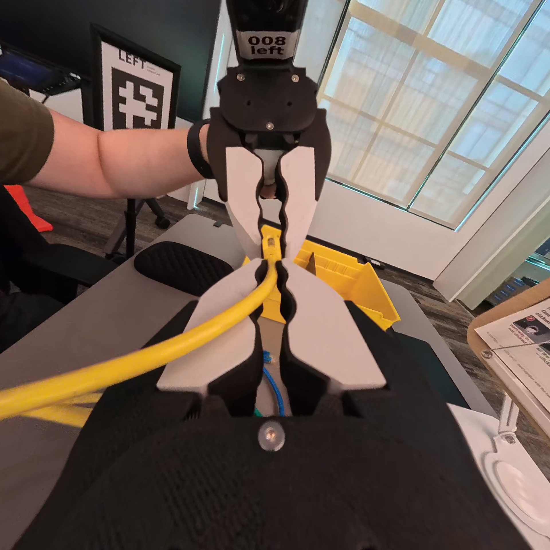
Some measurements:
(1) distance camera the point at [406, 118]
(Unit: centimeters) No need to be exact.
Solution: 243 cm from the camera.
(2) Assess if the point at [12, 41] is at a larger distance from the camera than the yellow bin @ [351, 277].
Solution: Yes
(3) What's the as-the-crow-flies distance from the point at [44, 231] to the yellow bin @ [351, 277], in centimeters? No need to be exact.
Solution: Around 193 cm, point to point.
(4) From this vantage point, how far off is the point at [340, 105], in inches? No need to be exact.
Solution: 95 in or so.
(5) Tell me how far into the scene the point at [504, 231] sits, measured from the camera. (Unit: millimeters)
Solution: Somewhere near 2572 mm.
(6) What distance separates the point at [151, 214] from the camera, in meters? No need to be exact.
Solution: Approximately 2.16 m.
